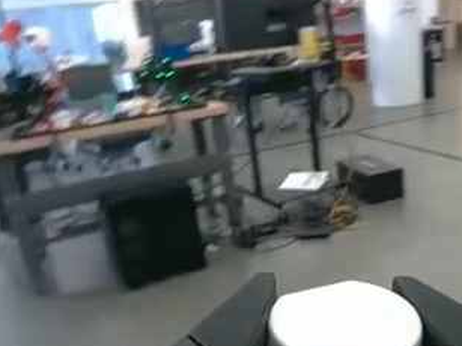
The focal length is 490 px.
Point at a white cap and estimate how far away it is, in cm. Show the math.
Pixel: (343, 325)
Edge pixels: (270, 335), (422, 335)
Apparent size = 422 − 270 = 152 px
Physical size ≈ 2.6 cm
Distance = focal length × physical size ÷ apparent size = 490 × 2.6 ÷ 152 = 8.4 cm
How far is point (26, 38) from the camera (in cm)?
235.5
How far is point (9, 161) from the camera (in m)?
2.415
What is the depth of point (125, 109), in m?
2.732
